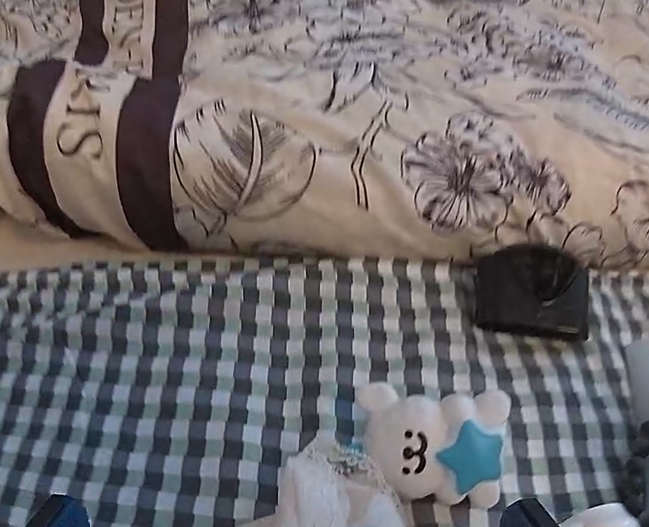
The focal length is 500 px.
Find the distance between the point at (x=224, y=424) and the camera. Answer: around 235 millimeters
Find the distance between the point at (x=644, y=431) and the camera. Answer: around 225 millimeters
Find the distance between the point at (x=290, y=69) and the camera. Answer: around 398 millimeters
